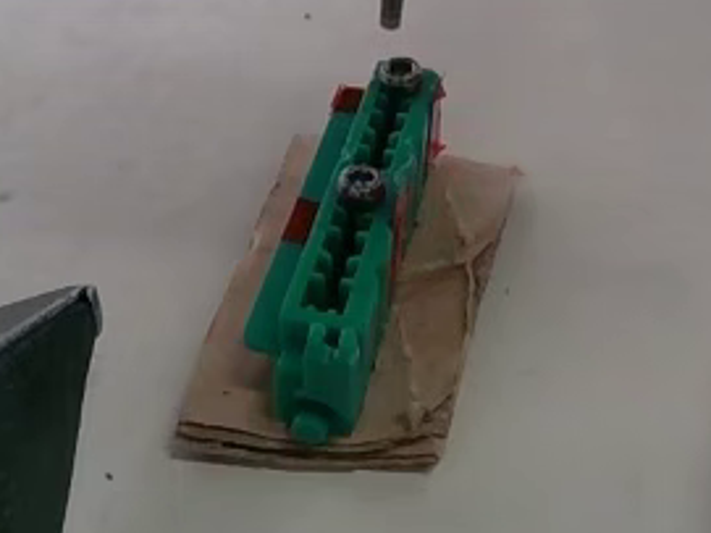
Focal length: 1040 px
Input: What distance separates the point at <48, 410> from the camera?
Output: 88 mm
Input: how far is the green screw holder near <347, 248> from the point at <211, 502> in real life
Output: 30 mm
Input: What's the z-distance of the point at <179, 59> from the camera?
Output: 161 mm
